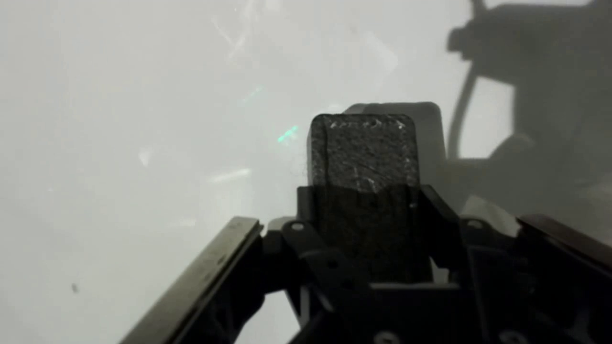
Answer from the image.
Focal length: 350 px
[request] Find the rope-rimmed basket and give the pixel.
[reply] This photo doesn't show any rope-rimmed basket.
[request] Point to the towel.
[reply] I can't find the towel in this picture.
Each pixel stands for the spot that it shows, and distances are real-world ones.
[request] how far apart the spot at pixel (x=307, y=239) and the spot at pixel (x=529, y=232)
[reply] Approximately 3.0 inches
